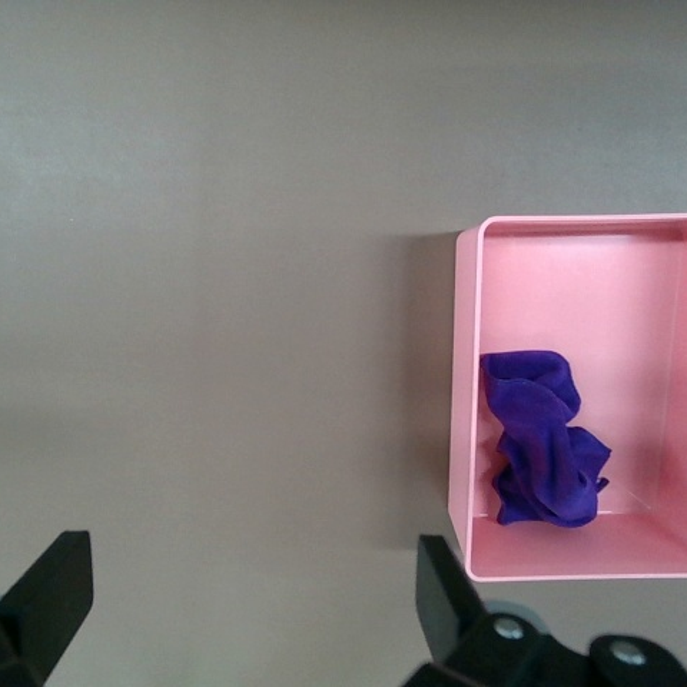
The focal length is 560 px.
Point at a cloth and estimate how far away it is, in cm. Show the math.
Position in the image: (546, 457)
Edges: (539, 351), (557, 524)
Apparent span = sqrt((557 - 539)**2 + (524 - 351)**2) = 174 px
Physical span ~ 16.9 cm
Depth = focal length * physical span / apparent span = 560 * 16.9 / 174 = 54.4 cm
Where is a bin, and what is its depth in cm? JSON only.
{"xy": [465, 431], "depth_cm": 50.3}
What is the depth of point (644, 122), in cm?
51.5
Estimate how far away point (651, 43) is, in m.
0.50
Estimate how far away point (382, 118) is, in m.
0.52
